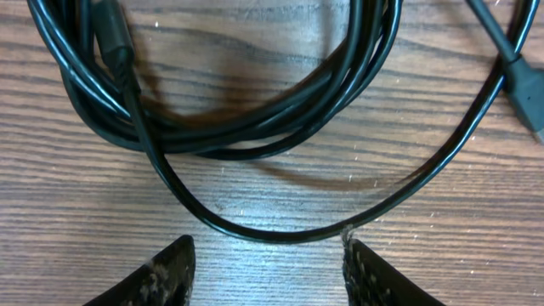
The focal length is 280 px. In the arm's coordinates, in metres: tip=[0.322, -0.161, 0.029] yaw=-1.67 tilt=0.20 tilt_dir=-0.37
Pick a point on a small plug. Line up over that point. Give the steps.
Small plug: pixel (524, 88)
Going straight down, the gripper lands at: (266, 203)
Error right in the picture ≈ 0.105 m
Error up in the picture ≈ 0.056 m
Picture right, in the arm's axes = (cos(yaw), sin(yaw)) = (cos(-1.67), sin(-1.67)) = (-0.099, -0.995)
Picture up, in the arm's axes = (-sin(yaw), cos(yaw)) = (0.995, -0.099)
Move = error right × picture right + error up × picture up = 0.105 × (-0.099, -0.995) + 0.056 × (0.995, -0.099) = (0.045, -0.110) m
Goal = tip + move = (0.322, -0.161) + (0.045, -0.110) = (0.367, -0.271) m
Length of the move = √(0.045² + (-0.110)²) = 0.119 m
Already lined up (within 0.02 m)? 0.119 ≥ 0.02, so no
